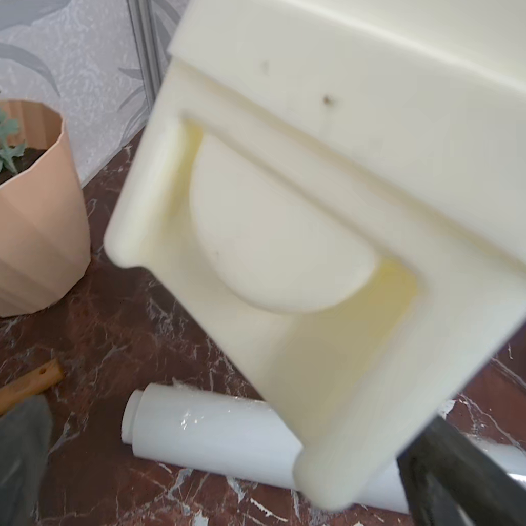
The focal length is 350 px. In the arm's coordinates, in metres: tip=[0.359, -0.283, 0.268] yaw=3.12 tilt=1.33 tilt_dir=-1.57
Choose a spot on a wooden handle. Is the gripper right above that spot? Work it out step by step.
Wooden handle: pixel (44, 377)
Spot straight below the gripper: below the picture
Offset right in the picture ~ -0.197 m
Offset up in the picture ~ 0.126 m
Picture right, in the arm's axes = (cos(yaw), sin(yaw)) = (cos(3.12), sin(3.12)) = (-1.000, 0.022)
Picture up, in the arm's axes = (-sin(yaw), cos(yaw)) = (-0.022, -1.000)
Move = offset right * picture right + offset up * picture up = -0.197 * (-1.000, 0.022) + 0.126 * (-0.022, -1.000) = (0.194, -0.130) m
Goal = tip + move = (0.359, -0.283) + (0.194, -0.130) = (0.553, -0.413) m
Length of the move = sqrt(0.194**2 + (-0.130)**2) = 0.234 m
Lined up (within 0.02 m)? 0.234 >= 0.02, so no
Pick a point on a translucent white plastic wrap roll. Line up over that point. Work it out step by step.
Translucent white plastic wrap roll: pixel (205, 430)
Spot straight below the gripper: below the picture
Offset right in the picture ~ -0.028 m
Offset up in the picture ~ 0.067 m
Picture right, in the arm's axes = (cos(yaw), sin(yaw)) = (cos(3.12), sin(3.12)) = (-1.000, 0.022)
Picture up, in the arm's axes = (-sin(yaw), cos(yaw)) = (-0.022, -1.000)
Move = offset right * picture right + offset up * picture up = -0.028 * (-1.000, 0.022) + 0.067 * (-0.022, -1.000) = (0.027, -0.068) m
Goal = tip + move = (0.359, -0.283) + (0.027, -0.068) = (0.386, -0.351) m
Length of the move = sqrt(0.027**2 + (-0.068)**2) = 0.073 m
Lined up to begin with (within 0.02 m)? 0.073 >= 0.02, so no
